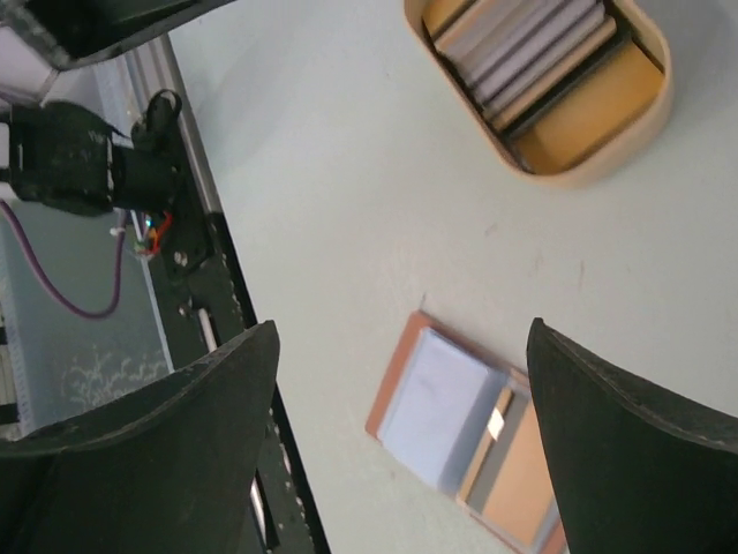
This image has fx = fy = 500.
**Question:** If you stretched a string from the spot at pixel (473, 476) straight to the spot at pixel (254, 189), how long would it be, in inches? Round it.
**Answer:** approximately 12 in

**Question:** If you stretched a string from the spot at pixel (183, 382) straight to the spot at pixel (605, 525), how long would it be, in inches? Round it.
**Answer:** approximately 3 in

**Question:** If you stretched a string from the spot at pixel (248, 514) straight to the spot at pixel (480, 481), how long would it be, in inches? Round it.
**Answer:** approximately 10 in

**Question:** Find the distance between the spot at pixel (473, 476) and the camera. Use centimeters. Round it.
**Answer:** approximately 32 cm

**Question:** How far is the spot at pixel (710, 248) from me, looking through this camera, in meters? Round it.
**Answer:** approximately 0.26 m

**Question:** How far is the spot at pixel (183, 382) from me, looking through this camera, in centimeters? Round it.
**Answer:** approximately 10 cm

